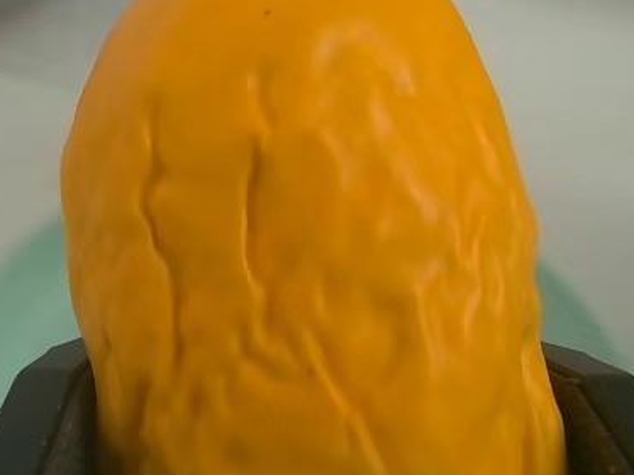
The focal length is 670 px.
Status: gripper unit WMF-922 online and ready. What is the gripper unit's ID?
WMF-922
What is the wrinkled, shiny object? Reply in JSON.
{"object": "orange fruit or vegetable"}
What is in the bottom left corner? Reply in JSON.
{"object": "dark gripper finger"}
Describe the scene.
A rounded orange item with creased, glossy skin fills most of the view, between two dark gripper fingers at the bottom corners. Behind it is a blurry pale grey background with a light green area.
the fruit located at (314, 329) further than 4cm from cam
Yes.
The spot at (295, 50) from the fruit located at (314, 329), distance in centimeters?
3
